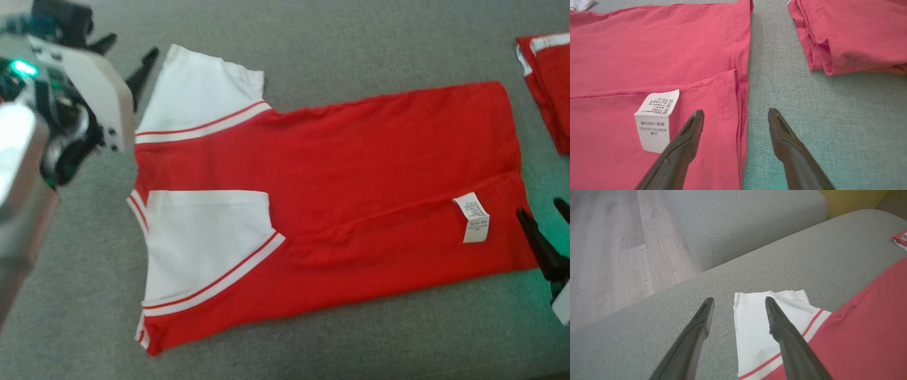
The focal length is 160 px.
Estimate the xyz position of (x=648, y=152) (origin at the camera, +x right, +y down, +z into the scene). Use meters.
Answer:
(-0.072, 0.046, 0.122)

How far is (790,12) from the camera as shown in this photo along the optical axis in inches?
7.55

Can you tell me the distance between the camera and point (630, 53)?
176mm

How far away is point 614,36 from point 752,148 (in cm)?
21.6

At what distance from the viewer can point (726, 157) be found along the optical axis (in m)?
0.11

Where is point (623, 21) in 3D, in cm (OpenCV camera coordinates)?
(-15.6, -10.0, 20.8)

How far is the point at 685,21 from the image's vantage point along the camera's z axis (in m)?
0.20

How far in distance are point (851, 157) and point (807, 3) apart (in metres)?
0.15

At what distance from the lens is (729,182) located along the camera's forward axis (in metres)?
0.10

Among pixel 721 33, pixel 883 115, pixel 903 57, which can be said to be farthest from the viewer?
pixel 721 33

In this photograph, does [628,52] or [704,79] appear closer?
[704,79]

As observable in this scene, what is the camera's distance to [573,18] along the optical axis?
0.694 ft

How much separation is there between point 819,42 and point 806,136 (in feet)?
0.26

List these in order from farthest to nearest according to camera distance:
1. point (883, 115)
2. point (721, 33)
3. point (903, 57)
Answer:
1. point (721, 33)
2. point (883, 115)
3. point (903, 57)

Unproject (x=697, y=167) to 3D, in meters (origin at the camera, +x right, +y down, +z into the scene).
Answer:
(-0.030, 0.053, 0.114)

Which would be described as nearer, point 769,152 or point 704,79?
point 769,152

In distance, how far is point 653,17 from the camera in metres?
0.20

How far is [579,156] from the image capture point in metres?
0.13

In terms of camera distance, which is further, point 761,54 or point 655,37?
point 655,37

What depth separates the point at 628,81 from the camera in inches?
6.23

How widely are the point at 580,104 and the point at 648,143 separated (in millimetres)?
102

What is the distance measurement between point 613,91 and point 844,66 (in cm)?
21.0

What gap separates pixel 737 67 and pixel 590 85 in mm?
159
